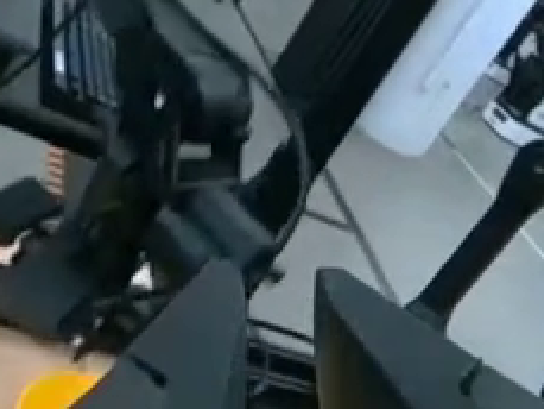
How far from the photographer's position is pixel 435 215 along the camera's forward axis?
13.833 feet

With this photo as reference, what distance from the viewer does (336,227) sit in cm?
345.1

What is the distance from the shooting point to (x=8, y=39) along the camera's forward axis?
0.968 m

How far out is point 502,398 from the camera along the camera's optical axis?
71mm

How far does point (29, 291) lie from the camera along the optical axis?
0.509m

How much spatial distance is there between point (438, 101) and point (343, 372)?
4575 millimetres

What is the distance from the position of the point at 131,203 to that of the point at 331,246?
280.5cm

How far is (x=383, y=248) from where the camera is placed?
11.562ft

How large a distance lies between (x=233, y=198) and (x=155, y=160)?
5.5cm

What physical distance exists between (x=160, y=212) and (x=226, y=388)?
16.20 inches

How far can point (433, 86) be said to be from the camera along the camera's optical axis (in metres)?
4.457

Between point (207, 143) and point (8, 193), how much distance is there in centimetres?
18.6

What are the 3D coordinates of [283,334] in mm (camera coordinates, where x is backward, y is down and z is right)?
(-981, 162, 13)

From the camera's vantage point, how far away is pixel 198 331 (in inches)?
3.23

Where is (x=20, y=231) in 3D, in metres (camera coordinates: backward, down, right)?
(-0.543, 0.019, -0.181)

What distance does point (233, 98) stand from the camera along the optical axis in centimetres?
46.0

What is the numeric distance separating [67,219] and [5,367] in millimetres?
267

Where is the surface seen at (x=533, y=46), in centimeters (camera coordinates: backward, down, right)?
(-532.8, -108.5, 177.6)
